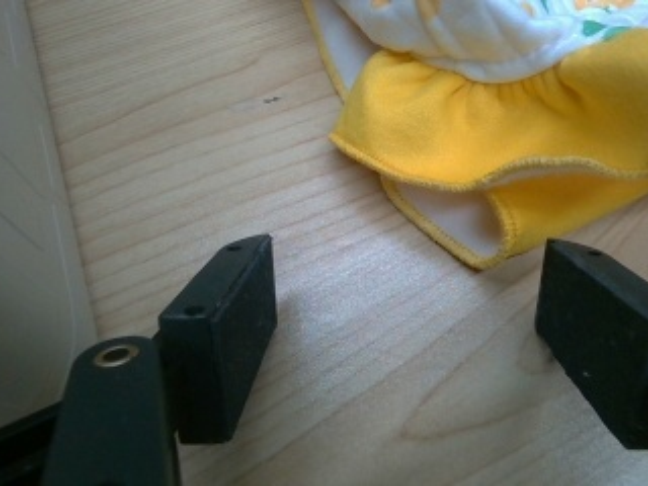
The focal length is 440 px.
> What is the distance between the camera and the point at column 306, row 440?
Close to 94 mm.
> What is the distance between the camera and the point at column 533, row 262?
Close to 110 mm.
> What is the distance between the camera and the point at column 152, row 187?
Close to 131 mm.
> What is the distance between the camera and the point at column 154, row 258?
Close to 119 mm.
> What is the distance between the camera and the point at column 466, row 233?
Close to 112 mm.
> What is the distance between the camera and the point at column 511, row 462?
Close to 89 mm.
